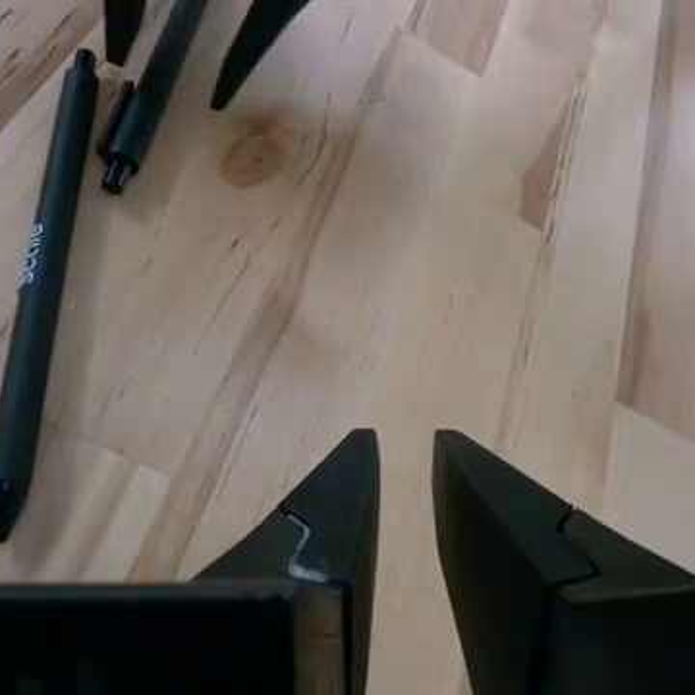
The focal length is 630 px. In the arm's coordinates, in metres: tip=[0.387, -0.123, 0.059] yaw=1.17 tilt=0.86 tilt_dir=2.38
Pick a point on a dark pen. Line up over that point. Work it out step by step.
Dark pen: at (22, 392)
Where the gripper would land: (297, 528)
Offset right in the picture ~ -0.073 m
Offset up in the picture ~ 0.027 m
Picture right, in the arm's axes = (cos(yaw), sin(yaw)) = (cos(1.17), sin(1.17)) = (0.390, 0.921)
Picture up, in the arm's axes = (-sin(yaw), cos(yaw)) = (-0.921, 0.390)
Move = offset right * picture right + offset up * picture up = -0.073 * (0.390, 0.921) + 0.027 * (-0.921, 0.390) = (-0.053, -0.057) m
Goal = tip + move = (0.387, -0.123) + (-0.053, -0.057) = (0.334, -0.180) m
Length of the move = sqrt((-0.053)**2 + (-0.057)**2) = 0.078 m
Lined up before moving (within 0.02 m)? 0.078 >= 0.02, so no
